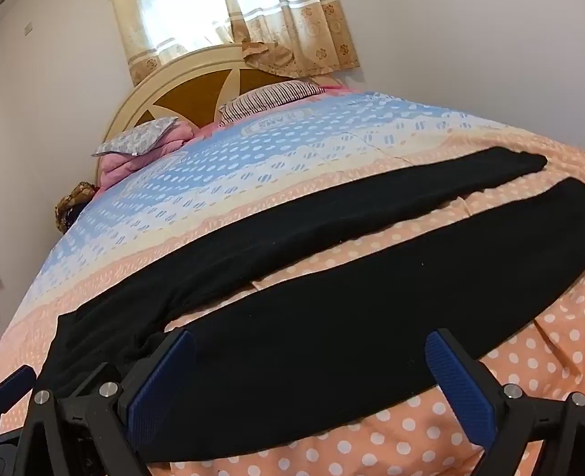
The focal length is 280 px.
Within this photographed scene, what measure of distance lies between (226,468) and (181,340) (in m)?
0.138

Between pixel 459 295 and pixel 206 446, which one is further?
pixel 459 295

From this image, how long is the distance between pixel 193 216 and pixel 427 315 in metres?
0.451

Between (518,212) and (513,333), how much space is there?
0.147m

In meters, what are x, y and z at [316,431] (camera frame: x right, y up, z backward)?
(0.015, -0.132, -0.158)

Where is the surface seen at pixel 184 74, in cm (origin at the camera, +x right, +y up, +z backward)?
(-70.9, 105.2, -148.0)

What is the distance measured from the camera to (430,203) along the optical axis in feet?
0.934

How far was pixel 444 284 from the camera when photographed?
206 mm

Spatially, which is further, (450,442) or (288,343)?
(288,343)

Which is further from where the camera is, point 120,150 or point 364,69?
point 364,69

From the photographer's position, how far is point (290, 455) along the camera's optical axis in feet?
0.496

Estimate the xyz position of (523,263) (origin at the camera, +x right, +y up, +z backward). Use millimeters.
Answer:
(212, -21, -192)

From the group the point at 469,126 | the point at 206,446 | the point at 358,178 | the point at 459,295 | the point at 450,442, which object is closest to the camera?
the point at 450,442

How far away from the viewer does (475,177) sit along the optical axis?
301 millimetres

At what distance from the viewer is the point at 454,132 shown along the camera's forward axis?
1.609 ft

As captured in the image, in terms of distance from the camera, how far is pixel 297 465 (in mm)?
144

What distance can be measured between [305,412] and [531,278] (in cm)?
22.3

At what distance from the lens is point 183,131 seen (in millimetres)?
1370

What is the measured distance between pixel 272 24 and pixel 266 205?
66.97 inches

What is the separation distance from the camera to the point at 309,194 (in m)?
0.402

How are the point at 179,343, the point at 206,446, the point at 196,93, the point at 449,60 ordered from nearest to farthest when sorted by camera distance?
the point at 179,343
the point at 206,446
the point at 449,60
the point at 196,93

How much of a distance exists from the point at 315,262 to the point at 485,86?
1.514m

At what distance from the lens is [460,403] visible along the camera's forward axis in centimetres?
6.6
